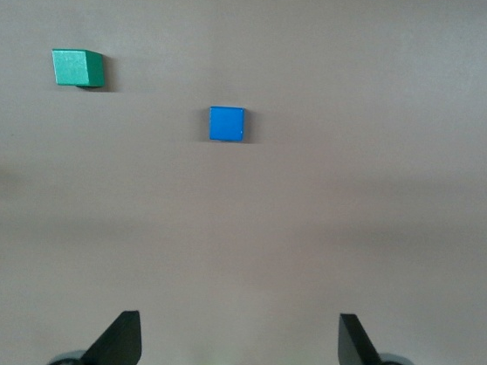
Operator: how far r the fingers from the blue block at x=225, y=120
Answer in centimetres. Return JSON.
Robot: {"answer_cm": 39.6}
